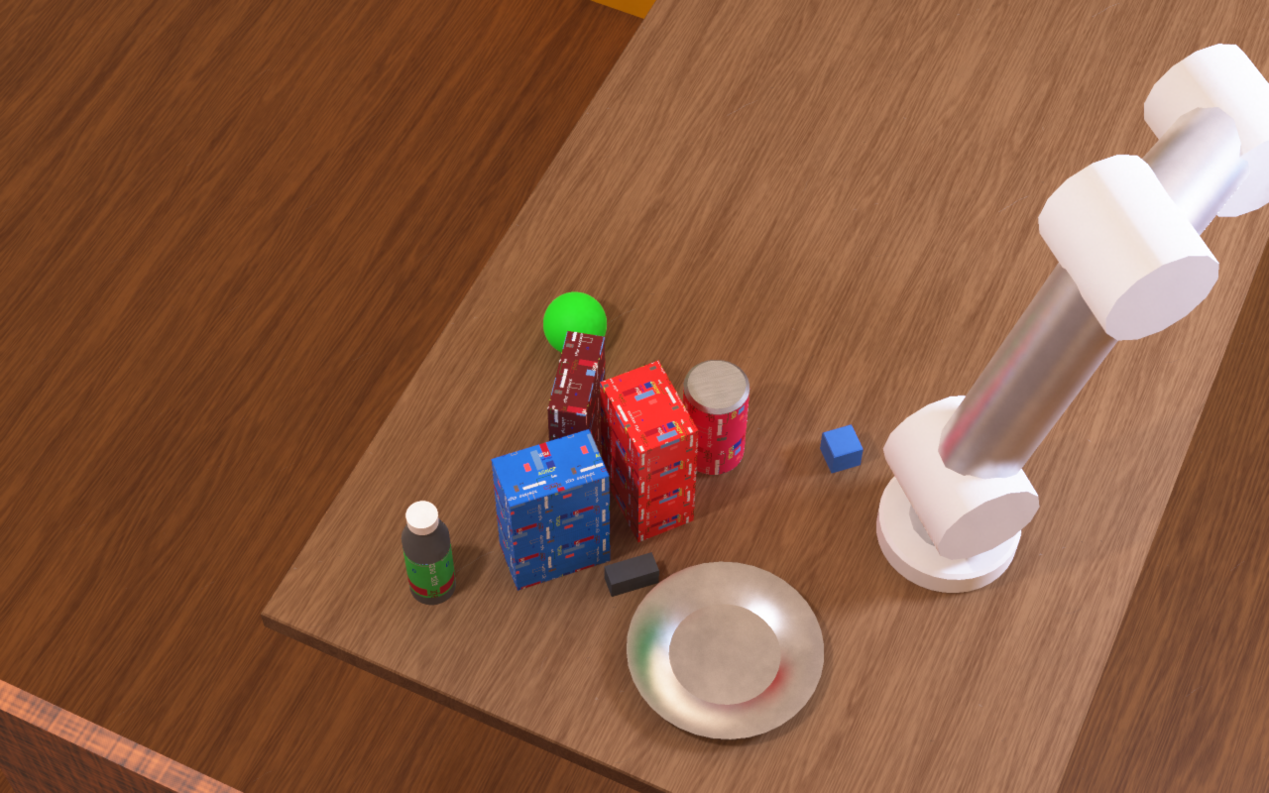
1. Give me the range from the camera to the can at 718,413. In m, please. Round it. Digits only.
2.0
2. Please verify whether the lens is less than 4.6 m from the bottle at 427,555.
Yes.
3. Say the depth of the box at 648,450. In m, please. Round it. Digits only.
2.0
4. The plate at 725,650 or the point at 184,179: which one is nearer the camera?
plate at 725,650
